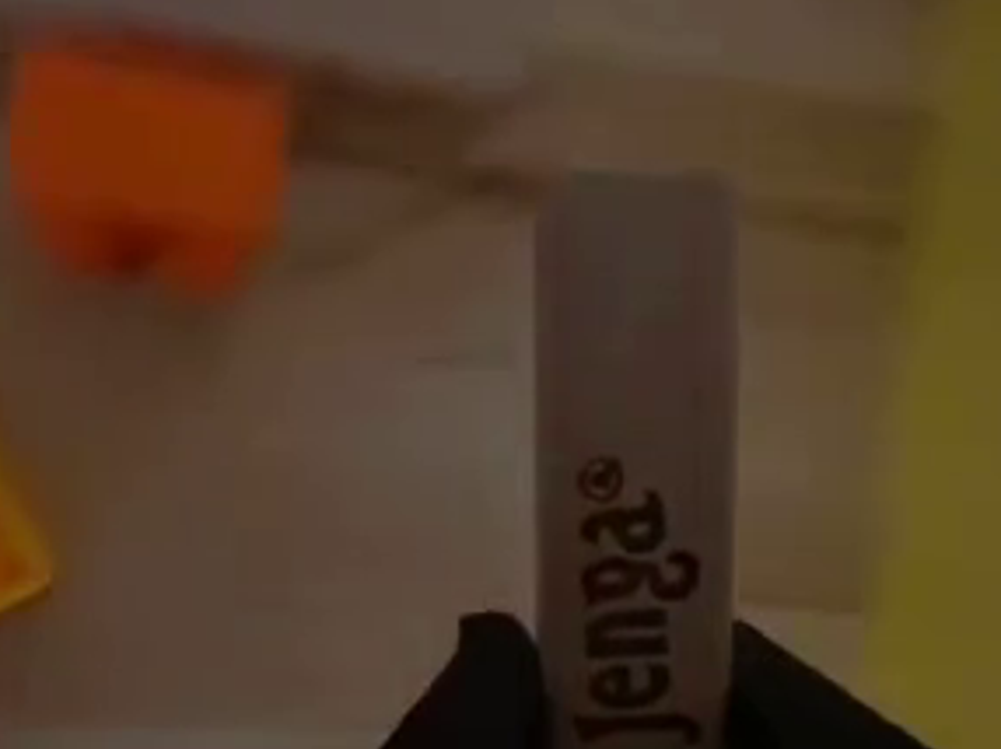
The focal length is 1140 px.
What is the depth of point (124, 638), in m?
0.17
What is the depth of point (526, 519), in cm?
18.8
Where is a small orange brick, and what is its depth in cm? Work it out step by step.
Position in the image: (145, 124)
Edges: (12, 136), (283, 191)
Apparent size = √((283 - 12)² + (191 - 136)²) = 277 px
Real size ≈ 3.2 cm
Distance = focal length × real size / apparent size = 1140 × 3.2 / 277 = 13.2 cm
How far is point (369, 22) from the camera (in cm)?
16.5
